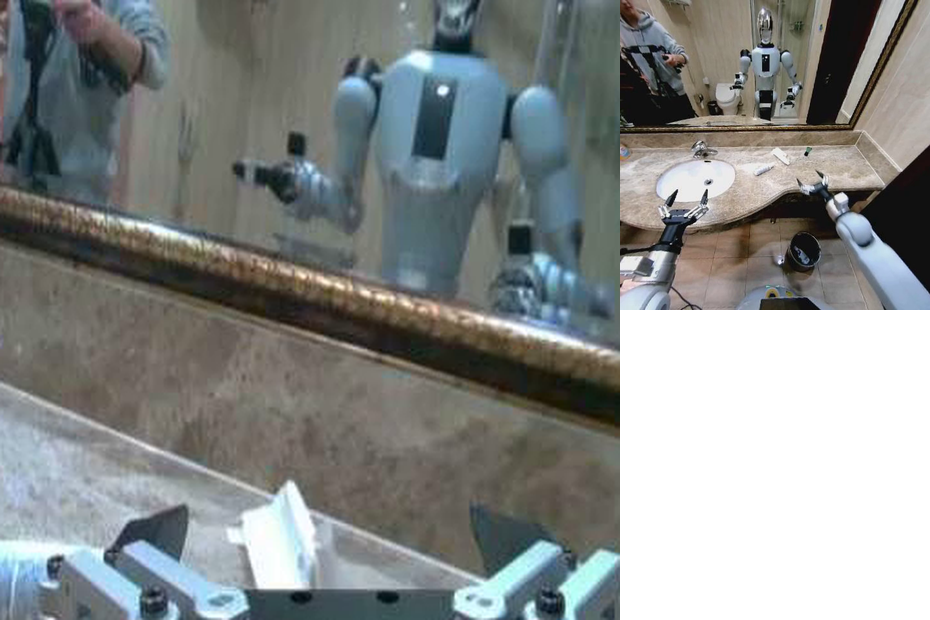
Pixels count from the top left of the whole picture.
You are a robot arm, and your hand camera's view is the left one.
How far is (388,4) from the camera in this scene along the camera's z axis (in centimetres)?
266.9

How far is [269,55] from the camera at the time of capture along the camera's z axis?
2.830m

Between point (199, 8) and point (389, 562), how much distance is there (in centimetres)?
225.8

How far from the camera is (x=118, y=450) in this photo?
0.611m

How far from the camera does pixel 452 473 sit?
0.530m

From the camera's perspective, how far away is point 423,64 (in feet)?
4.261

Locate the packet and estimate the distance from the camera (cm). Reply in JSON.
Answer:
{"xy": [282, 540], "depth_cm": 46.8}

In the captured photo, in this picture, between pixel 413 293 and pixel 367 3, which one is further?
pixel 367 3

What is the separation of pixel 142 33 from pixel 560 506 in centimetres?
151.2

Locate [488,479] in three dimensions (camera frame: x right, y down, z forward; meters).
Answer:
(0.156, 0.111, 0.520)

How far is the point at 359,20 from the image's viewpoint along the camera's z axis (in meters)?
2.710

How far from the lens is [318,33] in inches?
108.98

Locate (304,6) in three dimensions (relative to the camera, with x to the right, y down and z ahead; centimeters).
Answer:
(-3.0, -105.9, 278.6)

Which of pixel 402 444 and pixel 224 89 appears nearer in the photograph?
pixel 402 444

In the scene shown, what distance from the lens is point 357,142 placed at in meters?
1.418

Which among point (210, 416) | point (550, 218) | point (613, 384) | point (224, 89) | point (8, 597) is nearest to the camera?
point (8, 597)

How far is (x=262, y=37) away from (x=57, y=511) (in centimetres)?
258.9

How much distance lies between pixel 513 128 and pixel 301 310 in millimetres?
888
